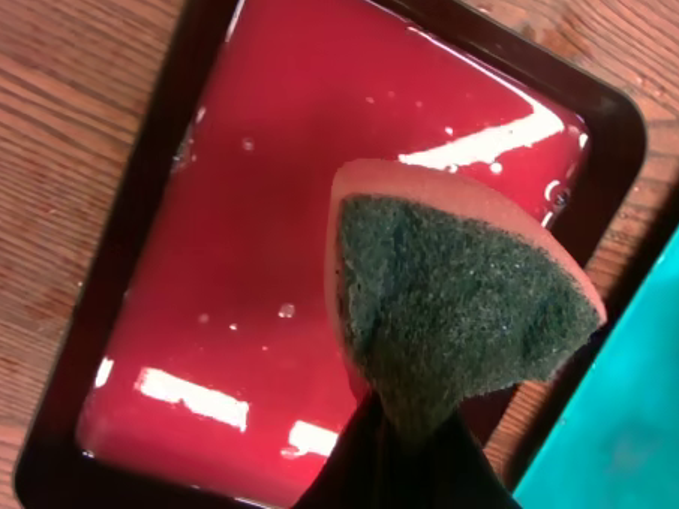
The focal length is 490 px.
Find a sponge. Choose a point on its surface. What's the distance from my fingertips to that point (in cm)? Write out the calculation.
Where the fingertips would meet: pixel (401, 412), depth ≈ 9.5 cm
Sponge: pixel (466, 307), depth ≈ 8.0 cm
Ahead = object depth − fingertip depth = 8.0 − 9.5 = -1.5 cm
Right of the fingertips ≈ 1.1 cm
Down from the fingertips ≈ -2.3 cm
Total distance = √(ahead² + right² + down²) = √((-1.5)² + 1.1² + (-2.3)²) = 3.0 cm
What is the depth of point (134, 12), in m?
0.201
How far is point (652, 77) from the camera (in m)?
0.236
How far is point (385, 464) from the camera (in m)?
0.072
